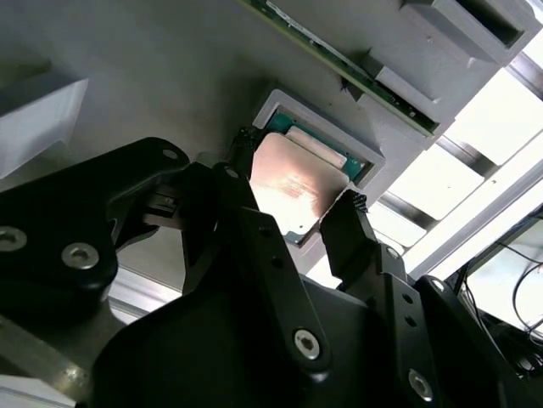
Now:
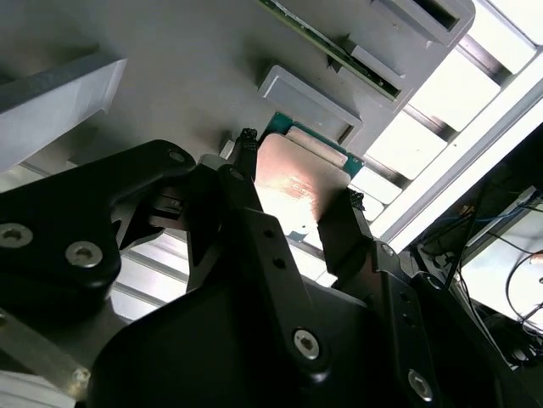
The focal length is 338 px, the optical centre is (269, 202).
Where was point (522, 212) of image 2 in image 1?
[530, 221]
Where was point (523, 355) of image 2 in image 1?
[528, 365]
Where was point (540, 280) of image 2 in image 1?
out of view
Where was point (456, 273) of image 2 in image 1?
[463, 283]
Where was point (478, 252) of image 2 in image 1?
[484, 261]
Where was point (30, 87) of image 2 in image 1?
out of view
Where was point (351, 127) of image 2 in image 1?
[371, 164]
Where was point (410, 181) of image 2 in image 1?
[437, 221]
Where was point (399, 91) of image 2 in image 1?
[436, 124]
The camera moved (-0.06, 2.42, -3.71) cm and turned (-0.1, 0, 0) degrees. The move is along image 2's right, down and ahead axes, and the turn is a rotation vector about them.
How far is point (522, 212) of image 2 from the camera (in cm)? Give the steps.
Same point in image 1: (530, 221)
Lens distortion: small
Corrected for the turn = (530, 221) rotated by (0.1, 0, 0) degrees = (530, 220)
Disparity in x = 530 − 522 = 8 px, too small to triangulate
Depth ≈ 107.4 cm
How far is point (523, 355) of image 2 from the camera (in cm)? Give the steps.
Same point in image 1: (528, 365)
Lens distortion: small
Corrected for the turn = (528, 365) rotated by (0.1, 0, 0) degrees = (528, 364)
Disparity in y = 364 − 355 = 9 px, too small to triangulate
Depth ≈ 156.5 cm
